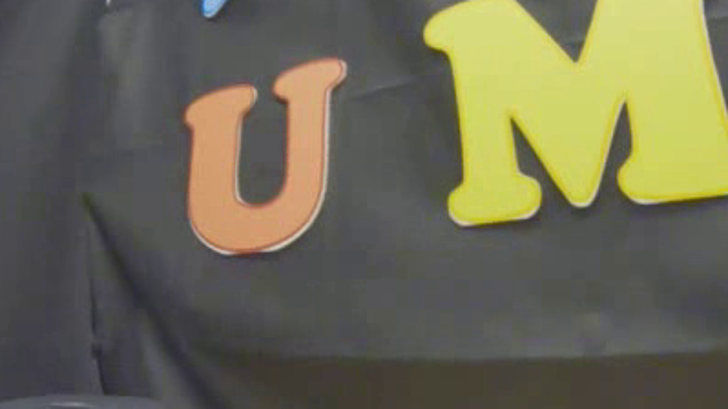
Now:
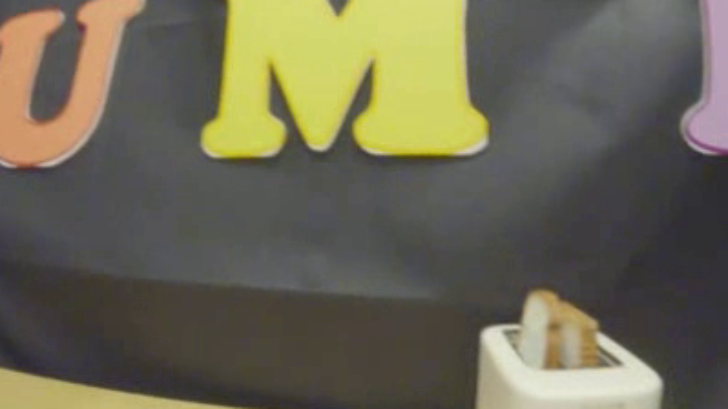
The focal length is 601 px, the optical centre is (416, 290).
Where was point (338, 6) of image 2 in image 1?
[572, 49]
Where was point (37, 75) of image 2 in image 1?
[241, 156]
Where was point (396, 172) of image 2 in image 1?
[668, 219]
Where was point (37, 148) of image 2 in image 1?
[258, 233]
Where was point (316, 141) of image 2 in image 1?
[578, 196]
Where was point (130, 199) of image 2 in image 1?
[380, 273]
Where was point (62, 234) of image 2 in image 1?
[304, 315]
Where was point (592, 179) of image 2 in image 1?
out of view
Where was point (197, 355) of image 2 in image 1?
out of view
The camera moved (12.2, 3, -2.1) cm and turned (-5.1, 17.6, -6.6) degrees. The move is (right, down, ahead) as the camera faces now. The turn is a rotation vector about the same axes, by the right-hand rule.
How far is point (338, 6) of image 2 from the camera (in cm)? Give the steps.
In image 1: (572, 49)
Lens distortion: too large to triangulate
Depth ~ 67.6 cm
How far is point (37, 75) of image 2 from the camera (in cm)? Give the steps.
In image 1: (241, 156)
Lens distortion: too large to triangulate
Depth ~ 83.2 cm
